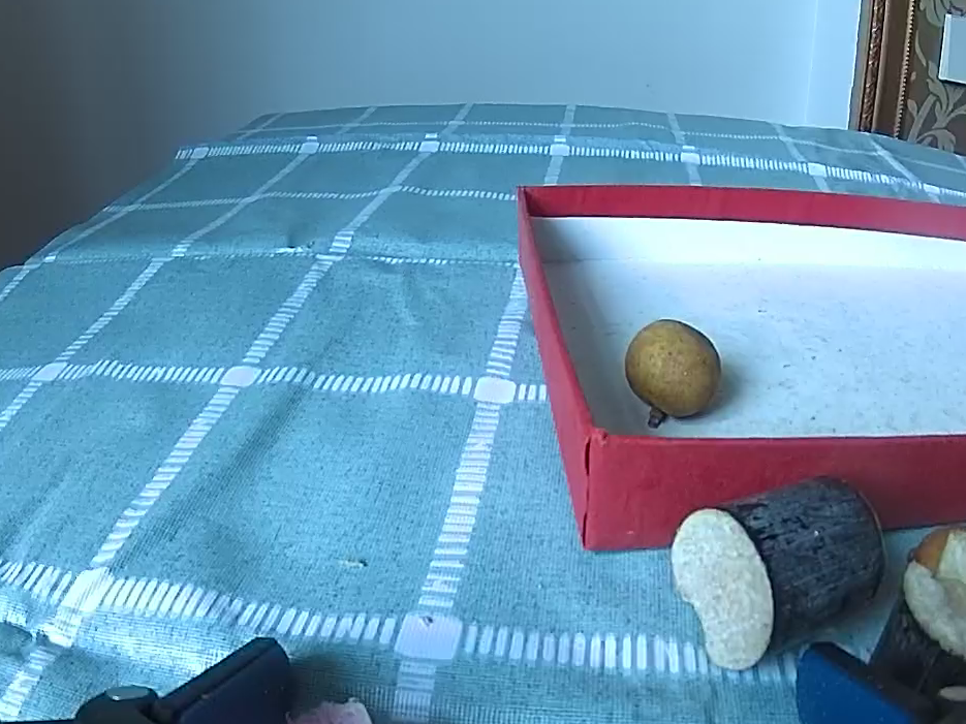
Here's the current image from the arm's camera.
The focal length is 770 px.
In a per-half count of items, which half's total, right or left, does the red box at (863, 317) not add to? left
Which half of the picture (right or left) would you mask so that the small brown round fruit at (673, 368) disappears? right
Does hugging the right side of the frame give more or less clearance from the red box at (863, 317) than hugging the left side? less
